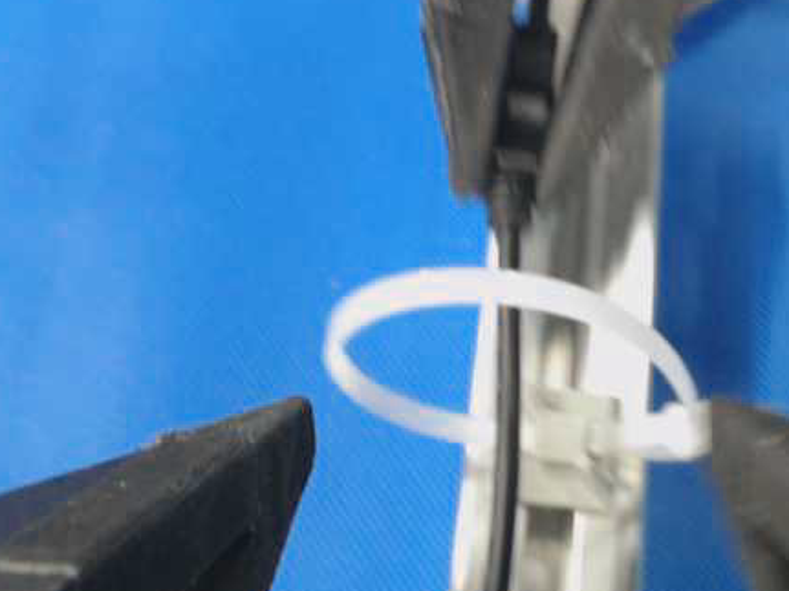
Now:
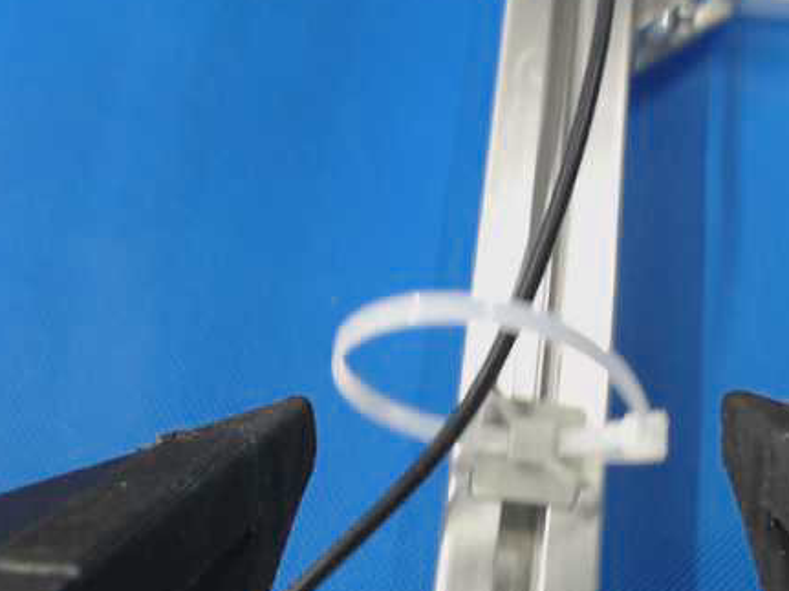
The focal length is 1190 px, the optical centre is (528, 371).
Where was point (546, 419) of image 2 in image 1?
[576, 412]
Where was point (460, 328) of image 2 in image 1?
[473, 308]
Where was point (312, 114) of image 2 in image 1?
[314, 77]
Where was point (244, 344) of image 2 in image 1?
[239, 330]
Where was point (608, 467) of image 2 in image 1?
[650, 465]
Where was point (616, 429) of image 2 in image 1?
[658, 421]
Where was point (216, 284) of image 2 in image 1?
[209, 264]
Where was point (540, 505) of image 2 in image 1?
[570, 509]
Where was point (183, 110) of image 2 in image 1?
[174, 75]
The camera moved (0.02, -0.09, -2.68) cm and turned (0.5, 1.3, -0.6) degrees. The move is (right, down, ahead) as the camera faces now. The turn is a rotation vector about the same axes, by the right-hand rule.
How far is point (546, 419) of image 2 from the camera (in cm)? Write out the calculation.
Same point in image 1: (576, 412)
Lens distortion: small
Corrected for the turn = (576, 412) rotated by (-0.5, -1.3, 0.6) degrees = (549, 423)
Parallax in y = 423 - 419 = 4 px, too small to triangulate
Depth by eye ~ 21.3 cm
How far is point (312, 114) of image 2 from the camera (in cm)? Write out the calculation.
Same point in image 1: (314, 77)
Lens distortion: small
Corrected for the turn = (314, 77) rotated by (-0.5, -1.3, 0.6) degrees = (290, 84)
Parallax in y = 84 - 114 = -30 px
Pixels from centre = 84 - 371 = -287 px
Depth = (focal length * move down - pixels from centre * move ahead) / parallax = (1190 * (-0.09) - (-287) * (-2.68)) / (-30) = (-107.1 - 769.16) / (-30) = -876.26 / (-30) = 29.2 cm
